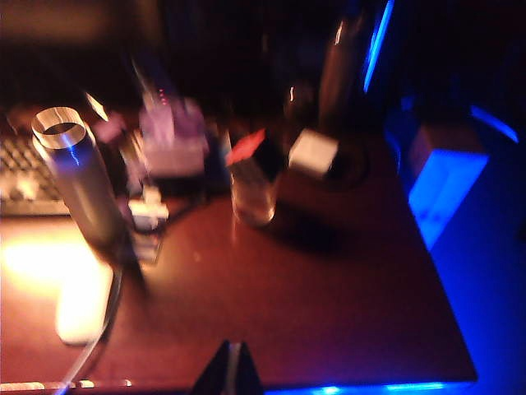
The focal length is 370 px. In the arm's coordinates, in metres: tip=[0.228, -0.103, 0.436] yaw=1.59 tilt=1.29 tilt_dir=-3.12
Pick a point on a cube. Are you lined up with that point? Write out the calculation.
Cube: pixel (256, 157)
Spot straight below the gripper: below the picture
Error right in the picture ≈ -0.012 m
Error up in the picture ≈ 0.378 m
Picture right, in the arm's axes = (cos(yaw), sin(yaw)) = (cos(1.59), sin(1.59)) = (-0.019, 1.000)
Picture up, in the arm's axes = (-sin(yaw), cos(yaw)) = (-1.000, -0.019)
Move = error right × picture right + error up × picture up = -0.012 × (-0.019, 1.000) + 0.378 × (-1.000, -0.019) = (-0.378, -0.019) m
Target = tip + move = (0.228, -0.103) + (-0.378, -0.019) = (-0.150, -0.122) m
Length of the move = √((-0.378)² + (-0.019)²) = 0.378 m
Lined up (within 0.02 m)? 0.378 ≥ 0.02, so no
